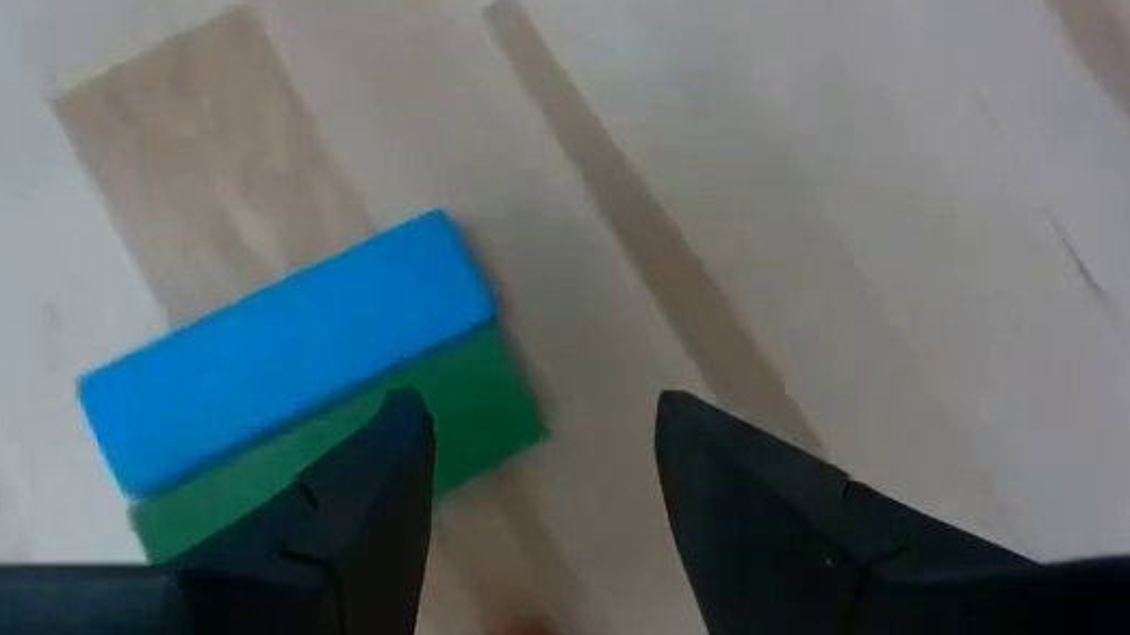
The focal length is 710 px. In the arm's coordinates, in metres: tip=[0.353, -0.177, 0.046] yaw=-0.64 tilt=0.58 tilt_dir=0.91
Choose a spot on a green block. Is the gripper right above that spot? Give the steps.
Green block: at (465, 378)
Spot straight below the gripper: (532, 435)
Error right in the image ≈ -0.012 m
Error up in the image ≈ 0.011 m
Image right, in the arm's axes = (cos(yaw), sin(yaw)) = (cos(-0.64), sin(-0.64)) = (0.802, -0.597)
Image up, in the arm's axes = (-sin(yaw), cos(yaw)) = (0.597, 0.802)
Move = error right × image right + error up × image up = -0.012 × (0.802, -0.597) + 0.011 × (0.597, 0.802) = (-0.003, 0.016) m
Goal = tip + move = (0.353, -0.177) + (-0.003, 0.016) = (0.350, -0.161) m
Length of the move = √((-0.003)² + 0.016²) = 0.016 m
Lined up (within 0.02 m)? 0.016 < 0.02, so yes
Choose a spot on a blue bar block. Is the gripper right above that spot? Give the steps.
Blue bar block: at (215, 386)
Spot straight below the gripper: (532, 435)
Error right in the image ≈ -0.058 m
Error up in the image ≈ 0.009 m
Image right, in the arm's axes = (cos(yaw), sin(yaw)) = (cos(-0.64), sin(-0.64)) = (0.802, -0.597)
Image up, in the arm's axes = (-sin(yaw), cos(yaw)) = (0.597, 0.802)
Move = error right × image right + error up × image up = -0.058 × (0.802, -0.597) + 0.009 × (0.597, 0.802) = (-0.041, 0.042) m
Goal = tip + move = (0.353, -0.177) + (-0.041, 0.042) = (0.312, -0.135) m
Length of the move = √((-0.041)² + 0.042²) = 0.059 m
Lined up (within 0.02 m)? 0.059 ≥ 0.02, so no
